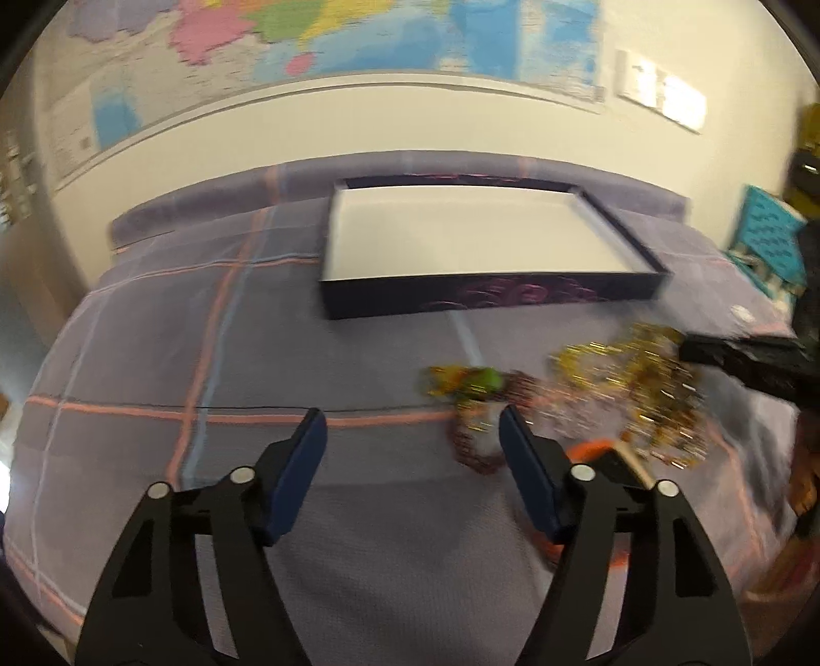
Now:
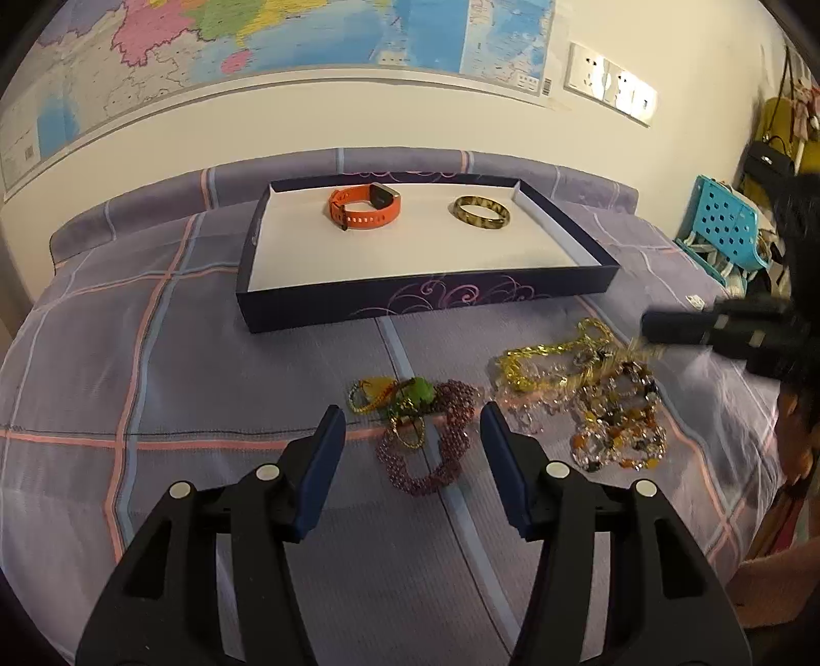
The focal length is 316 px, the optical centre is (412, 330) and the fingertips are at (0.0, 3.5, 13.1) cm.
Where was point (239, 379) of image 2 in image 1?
[318, 361]
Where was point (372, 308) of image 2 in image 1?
[444, 302]
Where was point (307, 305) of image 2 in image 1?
[383, 296]
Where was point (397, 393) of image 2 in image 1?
[468, 380]
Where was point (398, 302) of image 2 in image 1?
[468, 297]
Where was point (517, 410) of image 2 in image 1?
[575, 402]
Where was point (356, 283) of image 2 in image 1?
[429, 278]
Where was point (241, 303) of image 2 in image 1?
[323, 290]
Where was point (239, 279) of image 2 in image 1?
[321, 269]
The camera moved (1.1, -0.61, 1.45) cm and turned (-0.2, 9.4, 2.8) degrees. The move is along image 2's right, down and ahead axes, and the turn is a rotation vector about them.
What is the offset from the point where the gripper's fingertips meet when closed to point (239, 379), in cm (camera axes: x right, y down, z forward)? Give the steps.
Same point in image 1: (318, 361)
Lens distortion: too large to triangulate
Estimated depth: about 15.2 cm
Right of the camera: about -9.5 cm
Down from the camera: about 2.7 cm
From the fingertips = (right, down, depth) - fingertips = (-9.5, 2.7, 15.2) - (0.0, 3.5, 13.1) = (-9.5, -0.8, 2.1) cm
Between the fingers? no
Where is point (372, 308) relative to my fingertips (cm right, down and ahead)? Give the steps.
Same point in image 1: (444, 302)
Lens distortion: small
Without the rotation = (444, 302) rotated by (0.2, -9.4, -2.8) degrees = (391, 301)
Shift in x = 391 - 372 = 19 px
Pixels from centre = 391 - 412 = -21 px
Depth = (focal length * move right - pixels from centre * move ahead) / shift = (316 * 1.1 - (-21) * 1.45) / 19 = (347.6 - (-30.45)) / 19 = 378.05 / 19 = 19.9 cm
Right of the camera = (x - centre x) * depth / focal length = (372 - 412) * 19.9 / 316 = -2.5 cm
Down from the camera = (y - centre y) * depth / focal length = (308 - 330) * 19.9 / 316 = -1.4 cm
From the fingertips = (right, down, depth) - fingertips = (-2.5, -1.4, 19.9) - (0.0, 3.5, 13.1) = (-2.5, -4.9, 6.8) cm
Between the fingers? no
